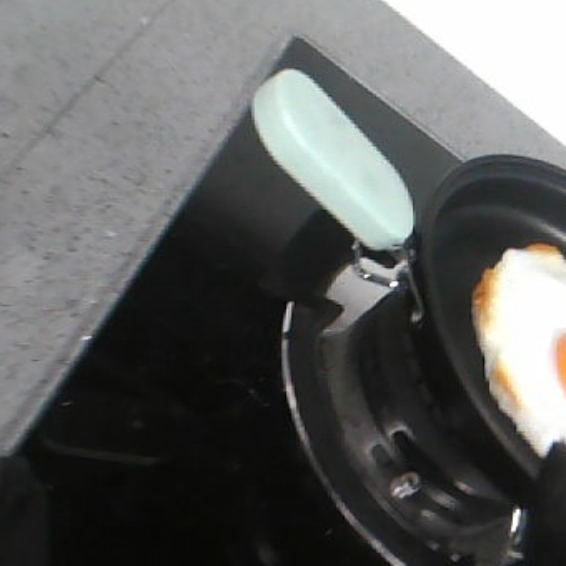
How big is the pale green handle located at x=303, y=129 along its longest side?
Probably 0.062 meters.
